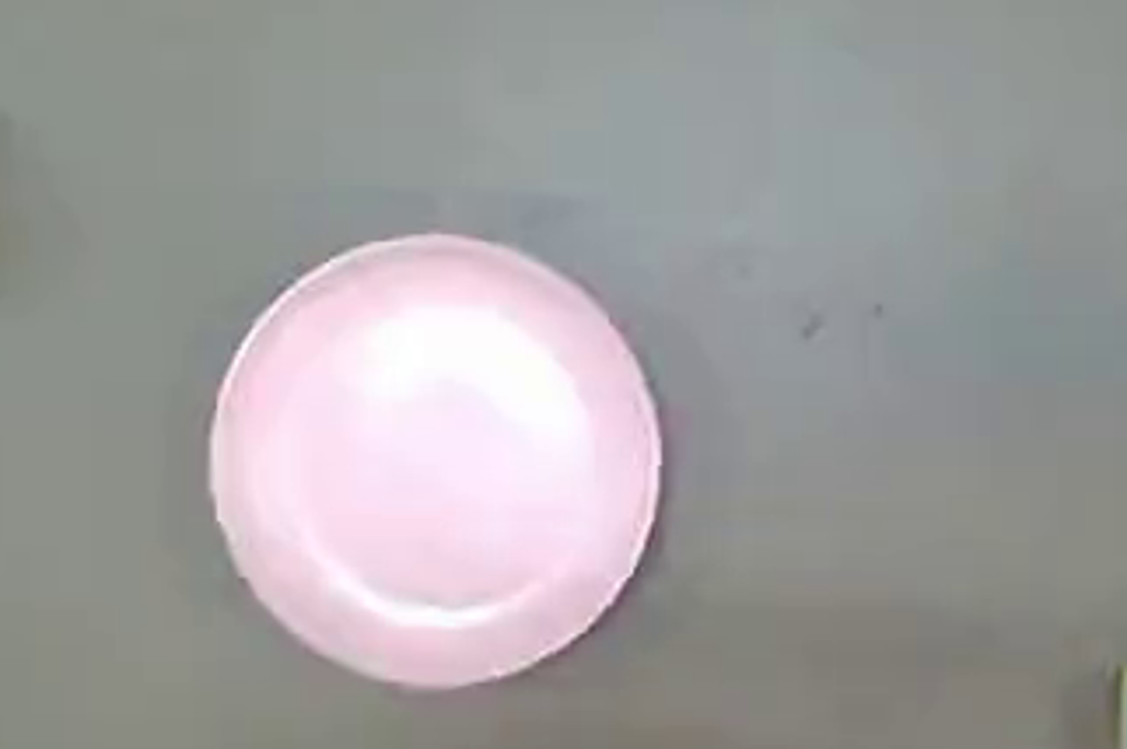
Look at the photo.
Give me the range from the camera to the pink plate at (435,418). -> Around 62.1 cm.
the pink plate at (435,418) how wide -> About 19.9 cm, judging by the image.
